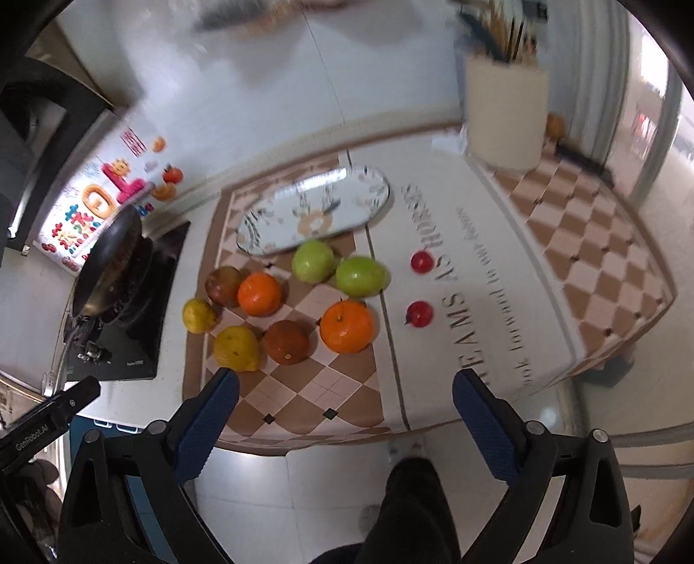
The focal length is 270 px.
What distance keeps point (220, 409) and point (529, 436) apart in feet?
0.373

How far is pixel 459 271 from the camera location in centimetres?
32.9

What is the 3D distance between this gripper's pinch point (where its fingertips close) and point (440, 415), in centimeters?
20.4

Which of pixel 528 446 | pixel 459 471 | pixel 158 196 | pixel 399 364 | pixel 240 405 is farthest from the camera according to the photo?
pixel 459 471

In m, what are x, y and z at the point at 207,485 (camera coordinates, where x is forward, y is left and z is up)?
(0.983, 0.707, -0.979)

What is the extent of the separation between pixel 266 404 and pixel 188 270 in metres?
0.345

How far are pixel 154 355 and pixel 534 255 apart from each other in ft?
2.159

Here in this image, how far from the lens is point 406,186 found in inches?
16.82

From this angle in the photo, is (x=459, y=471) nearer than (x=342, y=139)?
No

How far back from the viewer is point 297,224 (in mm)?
441

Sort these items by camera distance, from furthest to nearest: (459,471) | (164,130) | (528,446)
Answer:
(459,471) → (164,130) → (528,446)

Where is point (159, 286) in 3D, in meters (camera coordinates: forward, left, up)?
(0.495, 0.416, 0.020)

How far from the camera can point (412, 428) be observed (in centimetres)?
28.8

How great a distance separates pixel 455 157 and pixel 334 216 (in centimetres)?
26.8

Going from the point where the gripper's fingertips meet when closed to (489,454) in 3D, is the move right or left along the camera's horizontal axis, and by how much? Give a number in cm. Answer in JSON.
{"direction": "right", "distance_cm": 5.0}

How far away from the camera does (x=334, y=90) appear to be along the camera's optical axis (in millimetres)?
434

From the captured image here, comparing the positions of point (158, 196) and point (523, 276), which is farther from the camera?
point (158, 196)

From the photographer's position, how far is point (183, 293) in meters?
0.462

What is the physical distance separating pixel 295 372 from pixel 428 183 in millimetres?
369

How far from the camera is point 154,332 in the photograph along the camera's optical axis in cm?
43.4

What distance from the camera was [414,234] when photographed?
37.5cm

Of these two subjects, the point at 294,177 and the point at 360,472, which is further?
the point at 360,472

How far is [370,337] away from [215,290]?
23.8 cm

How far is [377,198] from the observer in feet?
1.351

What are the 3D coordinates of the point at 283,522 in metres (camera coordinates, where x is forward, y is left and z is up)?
(0.829, 0.271, -0.986)

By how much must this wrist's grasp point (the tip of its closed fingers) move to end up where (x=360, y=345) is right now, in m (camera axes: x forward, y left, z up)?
(0.171, -0.016, -0.020)

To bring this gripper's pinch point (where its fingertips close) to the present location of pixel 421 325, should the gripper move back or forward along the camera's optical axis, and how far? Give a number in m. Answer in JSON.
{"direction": "forward", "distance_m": 0.167}
